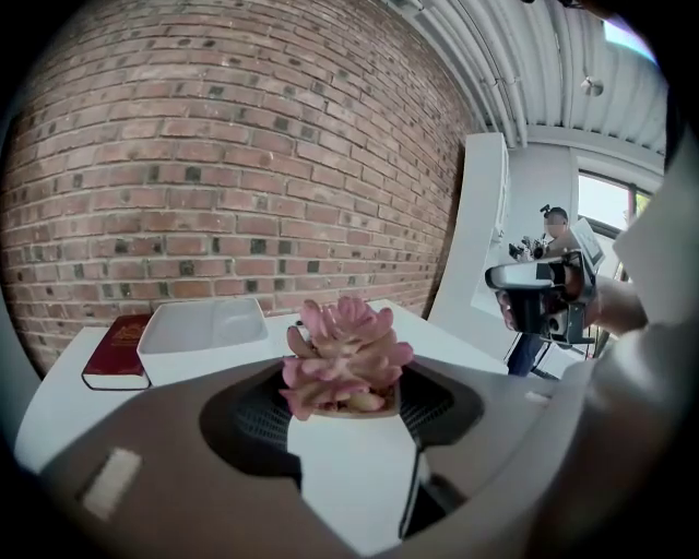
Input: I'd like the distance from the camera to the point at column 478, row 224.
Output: Roughly 84.1cm from the viewpoint.
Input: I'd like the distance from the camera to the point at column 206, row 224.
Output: Roughly 32.2cm from the viewpoint.
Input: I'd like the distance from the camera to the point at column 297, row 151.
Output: Roughly 38.7cm from the viewpoint.
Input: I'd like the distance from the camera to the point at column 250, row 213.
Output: Roughly 37.8cm from the viewpoint.
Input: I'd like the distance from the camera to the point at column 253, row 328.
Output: Roughly 30.8cm from the viewpoint.
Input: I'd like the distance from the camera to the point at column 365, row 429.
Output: Roughly 22.0cm from the viewpoint.
